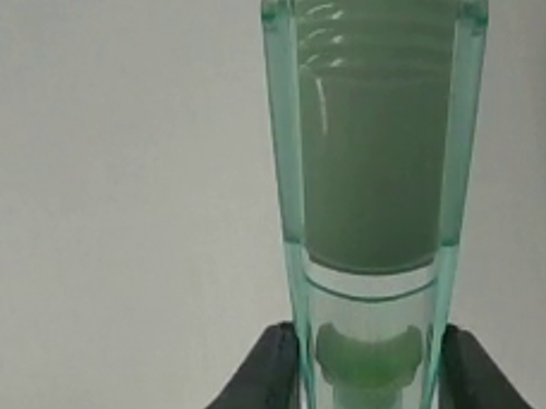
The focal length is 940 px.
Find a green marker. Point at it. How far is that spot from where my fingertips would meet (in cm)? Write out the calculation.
Where the fingertips would meet: pixel (372, 352), depth ≈ 14.9 cm
Green marker: pixel (377, 10), depth ≈ 10.7 cm
Forward = object depth - fingertip depth = 10.7 - 14.9 = -4.2 cm
Right of the fingertips ≈ 0.1 cm
Down from the fingertips ≈ -4.4 cm
Total distance = sqrt(forward^2 + right^2 + down^2) = sqrt((-4.2)^2 + 0.1^2 + (-4.4)^2) = 6.1 cm
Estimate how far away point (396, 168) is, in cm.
12.0
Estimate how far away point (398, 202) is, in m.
0.124
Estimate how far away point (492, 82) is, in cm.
21.8
